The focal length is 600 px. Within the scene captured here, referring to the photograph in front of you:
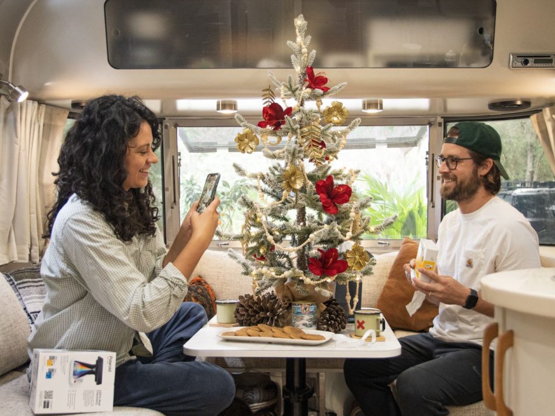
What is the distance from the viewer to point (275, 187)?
2223 millimetres

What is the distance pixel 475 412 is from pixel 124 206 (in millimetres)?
1467

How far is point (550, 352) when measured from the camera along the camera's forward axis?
1050mm

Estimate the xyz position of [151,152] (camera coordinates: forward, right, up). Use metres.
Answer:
(2.13, -0.45, 0.20)

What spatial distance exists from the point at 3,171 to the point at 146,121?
152 cm

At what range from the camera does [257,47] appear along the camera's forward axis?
3.40 m

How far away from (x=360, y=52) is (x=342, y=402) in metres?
1.98

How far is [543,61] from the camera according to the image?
10.8 feet

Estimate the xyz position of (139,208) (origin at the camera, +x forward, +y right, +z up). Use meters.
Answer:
(2.19, -0.50, 0.00)

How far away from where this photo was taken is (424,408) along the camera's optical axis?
2138 millimetres

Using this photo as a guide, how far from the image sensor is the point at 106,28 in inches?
134

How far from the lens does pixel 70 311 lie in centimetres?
193

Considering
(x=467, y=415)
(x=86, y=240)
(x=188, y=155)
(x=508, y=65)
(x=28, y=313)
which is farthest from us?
(x=188, y=155)

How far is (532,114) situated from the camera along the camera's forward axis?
3.64m

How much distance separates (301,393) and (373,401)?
390 millimetres

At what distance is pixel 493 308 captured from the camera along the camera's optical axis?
7.08ft

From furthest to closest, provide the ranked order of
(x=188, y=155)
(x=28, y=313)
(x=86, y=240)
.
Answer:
1. (x=188, y=155)
2. (x=28, y=313)
3. (x=86, y=240)

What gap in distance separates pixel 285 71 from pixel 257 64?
0.16 meters

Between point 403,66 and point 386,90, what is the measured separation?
0.16 meters

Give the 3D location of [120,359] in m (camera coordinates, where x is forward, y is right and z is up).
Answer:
(2.02, -0.53, -0.51)

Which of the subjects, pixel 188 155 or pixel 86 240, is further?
pixel 188 155

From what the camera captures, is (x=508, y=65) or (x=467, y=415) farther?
(x=508, y=65)

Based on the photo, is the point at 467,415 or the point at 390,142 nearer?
the point at 467,415
